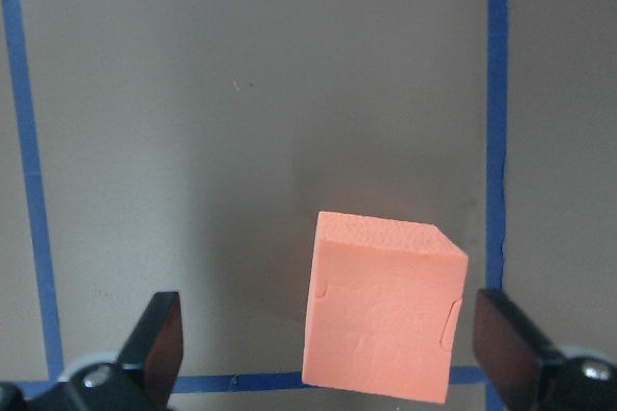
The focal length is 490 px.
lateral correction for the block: Right
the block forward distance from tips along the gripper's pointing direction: 36 mm
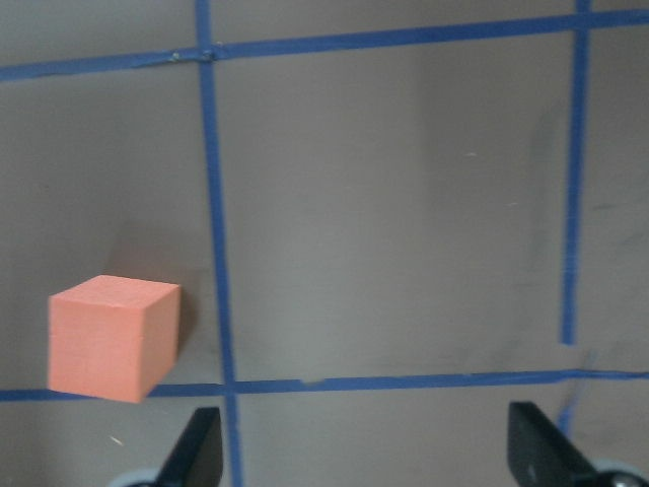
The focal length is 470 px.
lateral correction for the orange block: Left
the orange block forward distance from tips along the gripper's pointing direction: 123 mm
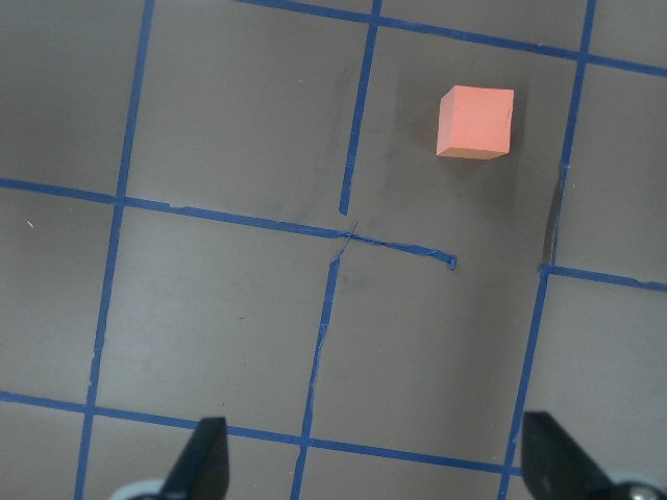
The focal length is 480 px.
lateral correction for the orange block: Right
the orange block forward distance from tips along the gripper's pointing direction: 338 mm
